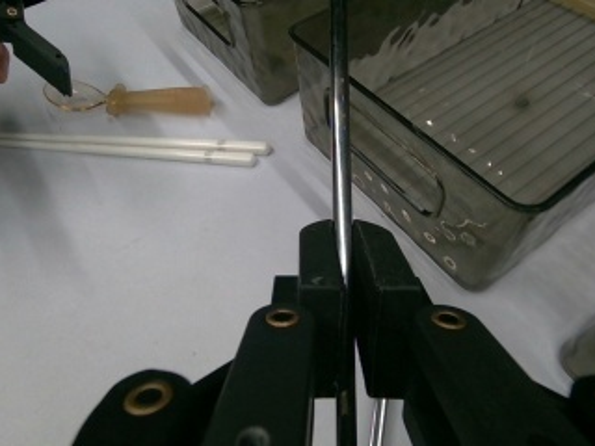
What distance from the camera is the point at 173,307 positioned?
0.215m

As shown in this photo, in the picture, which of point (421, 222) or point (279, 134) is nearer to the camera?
point (421, 222)

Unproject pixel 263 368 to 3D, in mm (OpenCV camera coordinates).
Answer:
(-5, 20, 57)

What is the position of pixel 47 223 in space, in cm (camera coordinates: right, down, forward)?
(-16.0, 0.1, 25.8)

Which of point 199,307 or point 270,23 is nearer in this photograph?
point 199,307

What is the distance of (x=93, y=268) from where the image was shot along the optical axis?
0.235 meters

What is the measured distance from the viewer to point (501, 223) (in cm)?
15.4

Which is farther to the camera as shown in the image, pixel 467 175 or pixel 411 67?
pixel 411 67

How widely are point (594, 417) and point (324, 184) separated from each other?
0.204m

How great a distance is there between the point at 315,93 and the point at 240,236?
0.091 m

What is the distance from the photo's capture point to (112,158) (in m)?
0.283

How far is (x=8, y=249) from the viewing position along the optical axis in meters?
0.250

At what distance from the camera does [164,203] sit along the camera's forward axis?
0.837 ft

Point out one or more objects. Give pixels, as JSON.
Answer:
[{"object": "rod", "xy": [339, 119]}]

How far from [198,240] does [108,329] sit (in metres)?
0.066

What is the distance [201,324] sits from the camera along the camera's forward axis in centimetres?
20.8

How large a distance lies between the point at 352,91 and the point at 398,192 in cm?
5.5

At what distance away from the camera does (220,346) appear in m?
0.201
